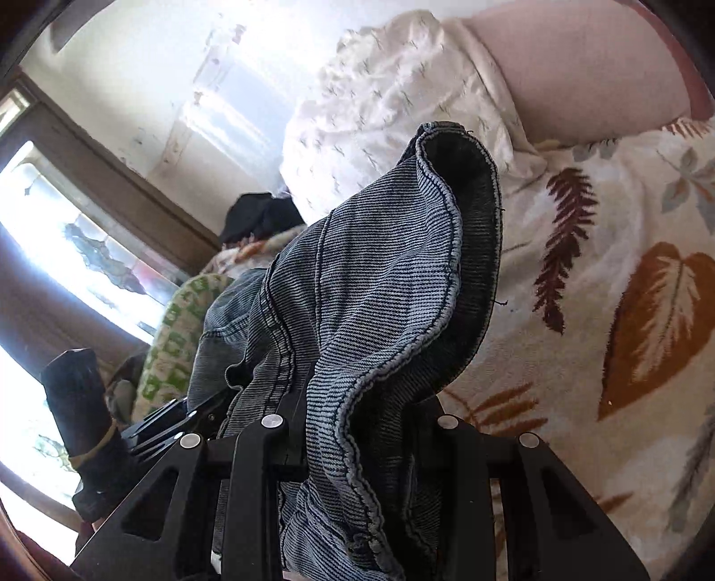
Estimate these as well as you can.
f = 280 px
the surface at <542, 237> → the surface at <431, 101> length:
8.1 inches
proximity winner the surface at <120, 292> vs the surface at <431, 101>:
the surface at <431, 101>
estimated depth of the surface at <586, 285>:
6.5 inches
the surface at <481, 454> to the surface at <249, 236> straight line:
27.1 inches
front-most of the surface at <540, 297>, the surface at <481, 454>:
the surface at <481, 454>
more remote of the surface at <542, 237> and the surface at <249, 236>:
the surface at <249, 236>
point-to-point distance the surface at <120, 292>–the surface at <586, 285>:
50.4 inches
